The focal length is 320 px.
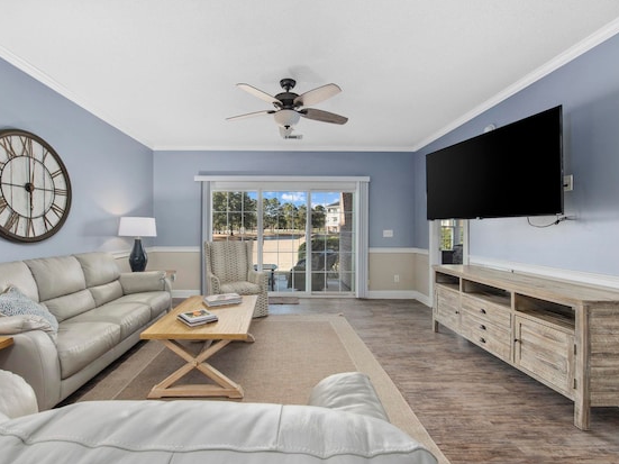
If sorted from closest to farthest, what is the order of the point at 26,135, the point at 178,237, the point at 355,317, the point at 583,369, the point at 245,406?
the point at 245,406
the point at 583,369
the point at 26,135
the point at 355,317
the point at 178,237

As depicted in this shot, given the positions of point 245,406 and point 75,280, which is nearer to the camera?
point 245,406

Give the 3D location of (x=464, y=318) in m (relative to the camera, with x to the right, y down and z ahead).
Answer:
(1.48, 0.83, 3.15)

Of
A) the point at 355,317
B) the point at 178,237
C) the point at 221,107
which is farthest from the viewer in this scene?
the point at 178,237

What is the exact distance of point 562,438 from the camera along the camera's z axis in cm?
191

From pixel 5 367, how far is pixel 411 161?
550cm

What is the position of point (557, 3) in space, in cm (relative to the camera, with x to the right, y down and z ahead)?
(153, -141, 205)

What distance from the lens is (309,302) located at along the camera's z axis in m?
5.18

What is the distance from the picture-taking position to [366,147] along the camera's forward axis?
5.48 meters

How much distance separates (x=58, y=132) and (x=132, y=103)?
78 centimetres

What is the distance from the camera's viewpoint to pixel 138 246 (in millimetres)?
4291

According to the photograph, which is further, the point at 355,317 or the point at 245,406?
the point at 355,317

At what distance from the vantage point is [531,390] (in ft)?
8.06

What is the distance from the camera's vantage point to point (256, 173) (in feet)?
17.8

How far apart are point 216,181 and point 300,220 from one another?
156cm

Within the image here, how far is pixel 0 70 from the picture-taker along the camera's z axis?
8.24ft

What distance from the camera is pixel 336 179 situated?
17.9 feet

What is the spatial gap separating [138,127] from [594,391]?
5256 millimetres

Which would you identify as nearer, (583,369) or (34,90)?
(583,369)

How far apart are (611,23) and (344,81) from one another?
1886 millimetres

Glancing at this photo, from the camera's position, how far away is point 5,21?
2.15 m

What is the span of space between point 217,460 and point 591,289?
9.08ft

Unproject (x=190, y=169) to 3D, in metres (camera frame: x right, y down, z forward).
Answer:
(-2.00, -1.05, 5.39)
